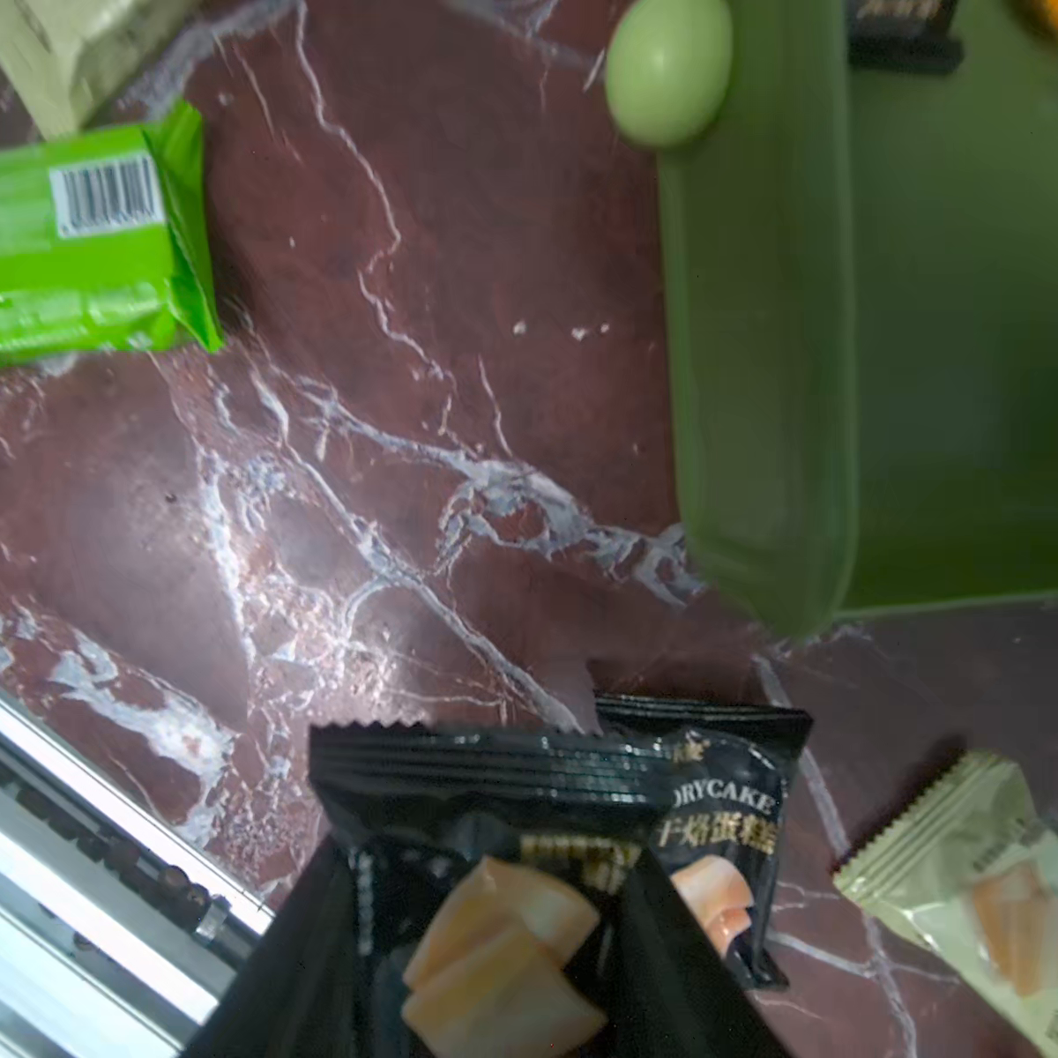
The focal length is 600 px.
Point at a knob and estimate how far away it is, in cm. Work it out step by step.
Location: (670, 68)
Edges: (605, 74), (731, 74)
Apparent size = 731 − 605 = 126 px
Actual size ≈ 2.4 cm
Distance = focal length × actual size / apparent size = 600 × 2.4 / 126 = 11.4 cm
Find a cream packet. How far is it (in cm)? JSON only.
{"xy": [1021, 918], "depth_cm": 14.9}
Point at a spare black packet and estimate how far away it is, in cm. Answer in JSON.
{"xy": [729, 806], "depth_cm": 14.8}
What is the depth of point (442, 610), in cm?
16.1
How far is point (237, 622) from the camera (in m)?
0.162
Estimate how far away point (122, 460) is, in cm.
15.8
